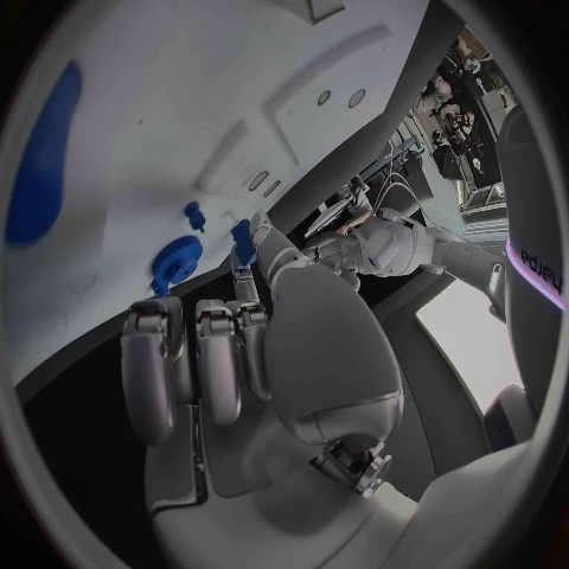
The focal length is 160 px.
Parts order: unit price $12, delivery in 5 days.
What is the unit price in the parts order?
The unit price is $12.
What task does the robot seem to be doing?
It seems to be picking up or handling blue parts at a white surface.
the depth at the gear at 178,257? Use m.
roughly 0.140 metres
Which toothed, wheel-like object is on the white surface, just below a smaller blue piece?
Gear
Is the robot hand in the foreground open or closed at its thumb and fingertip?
It is closed, with the thumb and a finger pinched together.
